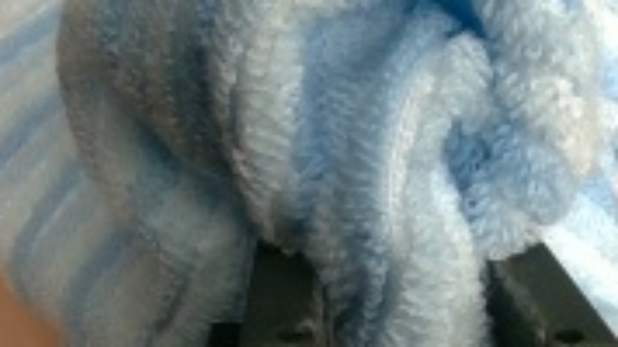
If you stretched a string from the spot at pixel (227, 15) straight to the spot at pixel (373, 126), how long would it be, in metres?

0.021 metres

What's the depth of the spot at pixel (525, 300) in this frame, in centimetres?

7.8 centimetres

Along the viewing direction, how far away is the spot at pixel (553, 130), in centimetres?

8.4 centimetres

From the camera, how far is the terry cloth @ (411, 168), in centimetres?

8.3 centimetres

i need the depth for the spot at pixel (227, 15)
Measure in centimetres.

8.7 centimetres

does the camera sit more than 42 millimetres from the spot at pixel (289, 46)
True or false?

True

